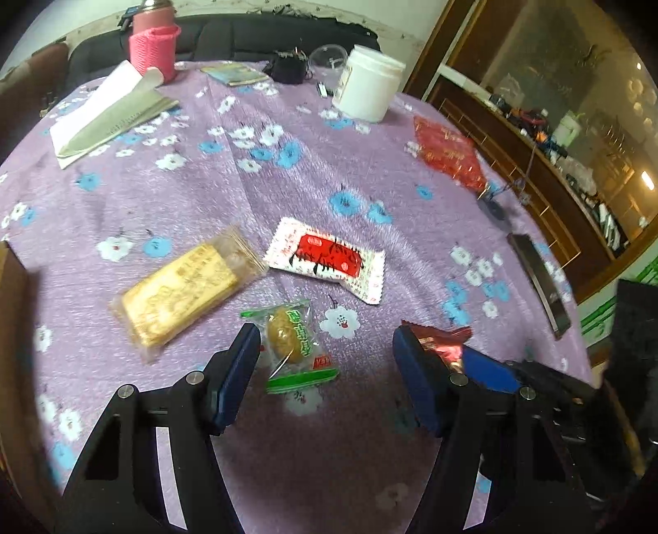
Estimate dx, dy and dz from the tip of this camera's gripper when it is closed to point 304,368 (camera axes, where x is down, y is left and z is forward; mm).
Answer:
(14, 10, -14)

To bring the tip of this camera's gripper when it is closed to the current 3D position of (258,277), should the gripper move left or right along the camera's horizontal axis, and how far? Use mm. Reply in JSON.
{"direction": "left", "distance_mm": 41}

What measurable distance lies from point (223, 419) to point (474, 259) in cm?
25.4

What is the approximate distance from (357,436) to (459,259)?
0.183 metres

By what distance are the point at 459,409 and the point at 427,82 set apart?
1.706 m

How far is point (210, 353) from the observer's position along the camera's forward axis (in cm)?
11.9

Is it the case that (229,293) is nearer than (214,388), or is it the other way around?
(214,388)

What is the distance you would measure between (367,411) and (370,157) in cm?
24.9

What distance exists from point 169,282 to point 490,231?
13.29 inches

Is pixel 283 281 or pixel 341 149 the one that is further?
pixel 341 149

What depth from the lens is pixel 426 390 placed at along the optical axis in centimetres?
7.1

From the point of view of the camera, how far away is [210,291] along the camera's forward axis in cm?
12.8

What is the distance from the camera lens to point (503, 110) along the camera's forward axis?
829 millimetres

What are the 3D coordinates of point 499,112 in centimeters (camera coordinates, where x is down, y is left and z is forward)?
(-69.3, -76.8, 76.7)

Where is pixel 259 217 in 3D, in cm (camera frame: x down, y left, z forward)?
(-3.6, 4.7, 17.4)

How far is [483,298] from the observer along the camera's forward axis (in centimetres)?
20.3

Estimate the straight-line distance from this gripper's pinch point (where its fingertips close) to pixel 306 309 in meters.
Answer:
0.025

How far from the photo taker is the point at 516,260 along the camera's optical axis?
0.854 feet

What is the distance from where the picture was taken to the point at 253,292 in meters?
0.146

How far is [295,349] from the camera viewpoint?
118mm

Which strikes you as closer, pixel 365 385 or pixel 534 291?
pixel 365 385

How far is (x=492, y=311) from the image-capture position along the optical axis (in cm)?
19.8

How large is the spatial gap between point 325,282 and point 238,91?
0.319 m

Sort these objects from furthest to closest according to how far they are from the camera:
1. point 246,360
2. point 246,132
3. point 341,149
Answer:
point 341,149
point 246,132
point 246,360

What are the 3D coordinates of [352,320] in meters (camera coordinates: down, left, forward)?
(0.032, -0.017, 0.155)

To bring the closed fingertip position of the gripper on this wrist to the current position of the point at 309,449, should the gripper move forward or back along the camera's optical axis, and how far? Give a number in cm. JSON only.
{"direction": "back", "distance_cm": 2.4}

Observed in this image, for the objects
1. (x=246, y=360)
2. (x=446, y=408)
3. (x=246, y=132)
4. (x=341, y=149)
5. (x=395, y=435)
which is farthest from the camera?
(x=341, y=149)
